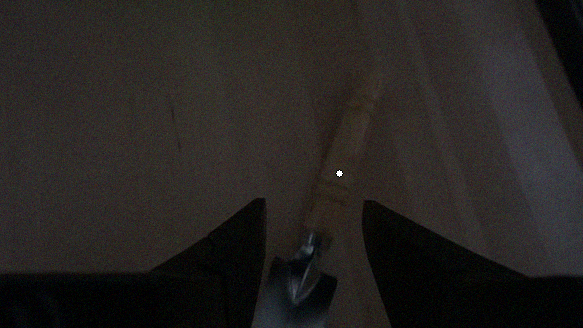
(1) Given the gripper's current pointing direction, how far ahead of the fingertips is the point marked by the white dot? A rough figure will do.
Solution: 5 centimetres
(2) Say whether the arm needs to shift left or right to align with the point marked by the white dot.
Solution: Right
